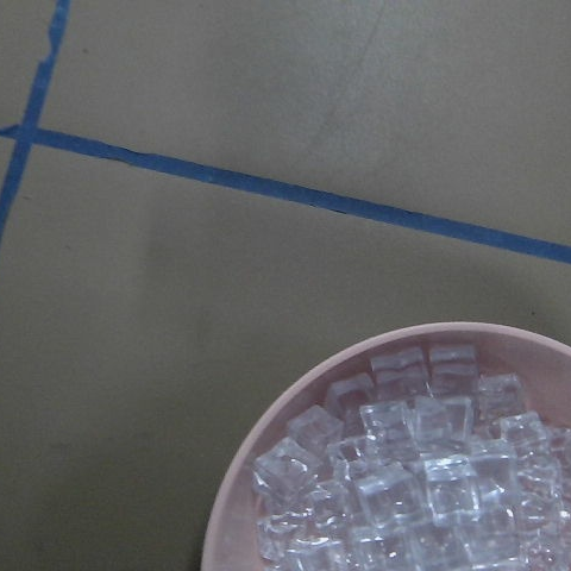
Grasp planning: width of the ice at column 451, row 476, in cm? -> Something like 2.3 cm.
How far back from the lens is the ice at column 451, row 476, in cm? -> Somewhere near 25.0 cm.
